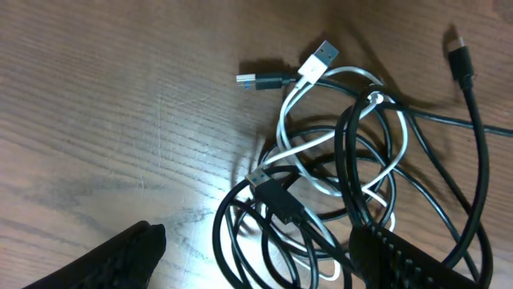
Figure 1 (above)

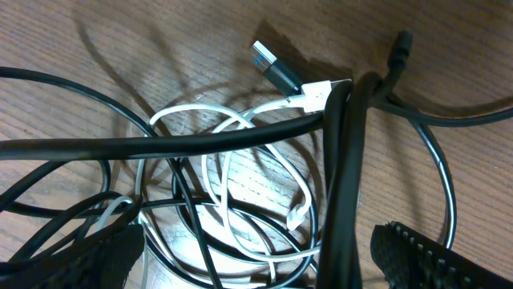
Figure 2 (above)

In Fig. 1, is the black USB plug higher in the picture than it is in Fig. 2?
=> No.
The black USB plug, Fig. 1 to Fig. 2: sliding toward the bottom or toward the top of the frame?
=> Toward the top.
